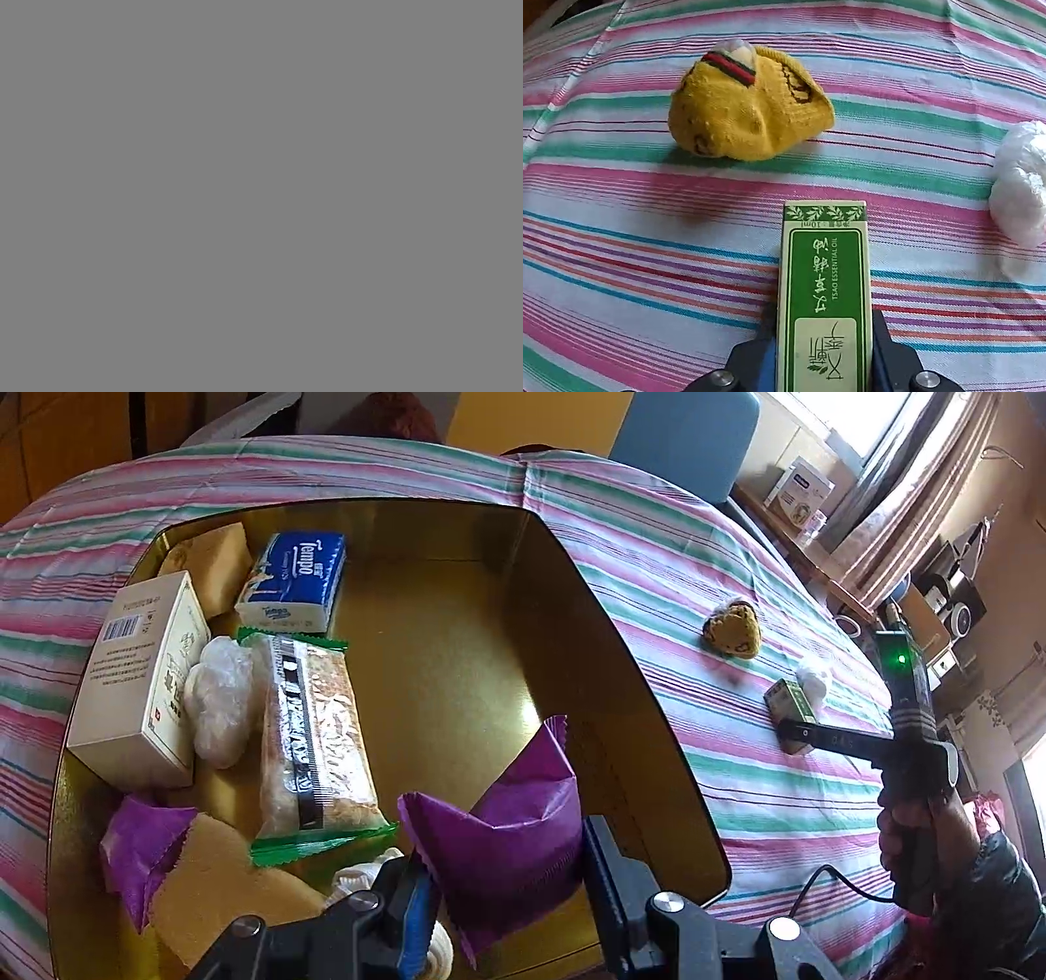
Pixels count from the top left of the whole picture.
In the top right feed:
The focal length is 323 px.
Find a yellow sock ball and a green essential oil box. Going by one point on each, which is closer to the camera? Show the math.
Yellow sock ball: at (746, 108), depth ≈ 13.2 cm
Green essential oil box: at (825, 296), depth ≈ 10.5 cm
Comparison: 10.5 < 13.2
Answer: green essential oil box
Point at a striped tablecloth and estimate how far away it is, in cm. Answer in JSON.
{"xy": [616, 286], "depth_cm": 13.3}
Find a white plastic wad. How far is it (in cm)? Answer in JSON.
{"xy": [1029, 181], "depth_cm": 12.0}
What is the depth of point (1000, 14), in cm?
22.3
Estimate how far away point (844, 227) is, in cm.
11.6
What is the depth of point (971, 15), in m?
0.221
